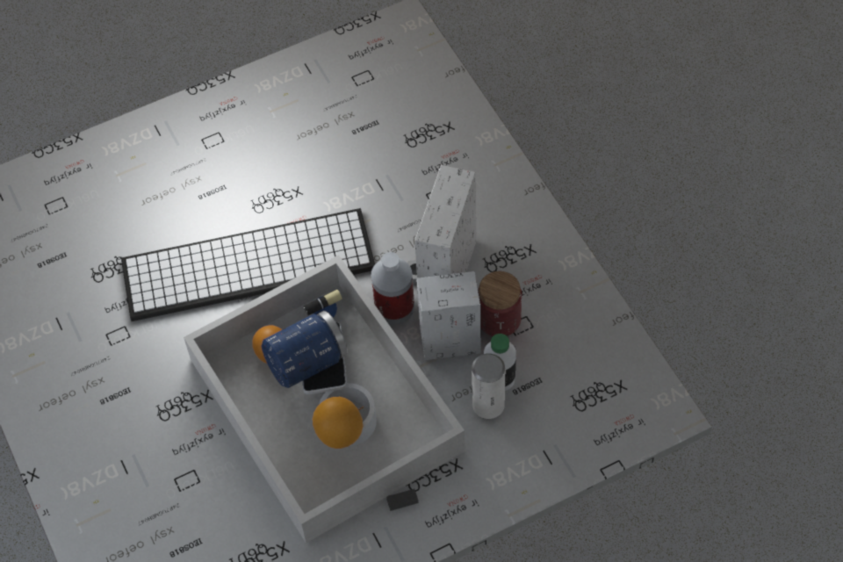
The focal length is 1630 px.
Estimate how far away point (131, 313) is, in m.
2.820
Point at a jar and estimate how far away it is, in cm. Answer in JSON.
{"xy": [304, 349], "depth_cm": 263.7}
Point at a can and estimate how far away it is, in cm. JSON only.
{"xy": [488, 385], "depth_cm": 260.1}
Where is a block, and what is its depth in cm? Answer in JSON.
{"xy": [402, 500], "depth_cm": 261.8}
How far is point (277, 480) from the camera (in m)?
2.574
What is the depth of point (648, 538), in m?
3.289
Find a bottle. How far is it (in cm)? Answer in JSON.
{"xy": [393, 288], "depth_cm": 271.6}
